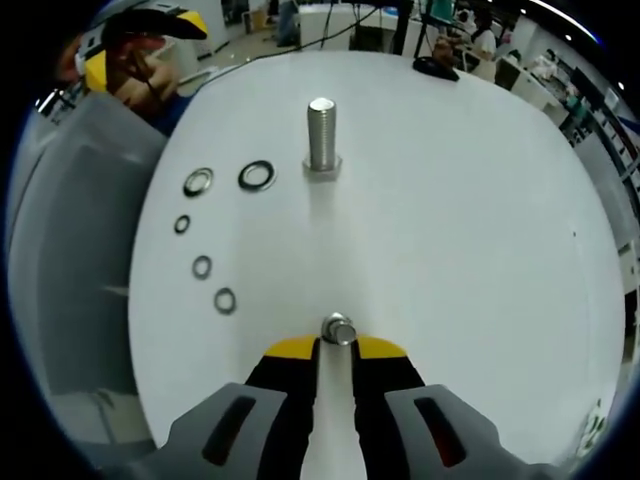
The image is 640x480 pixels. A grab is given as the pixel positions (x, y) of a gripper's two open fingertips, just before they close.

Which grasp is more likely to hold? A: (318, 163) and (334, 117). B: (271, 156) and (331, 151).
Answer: A

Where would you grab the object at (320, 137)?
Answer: [[293, 139], [350, 139]]

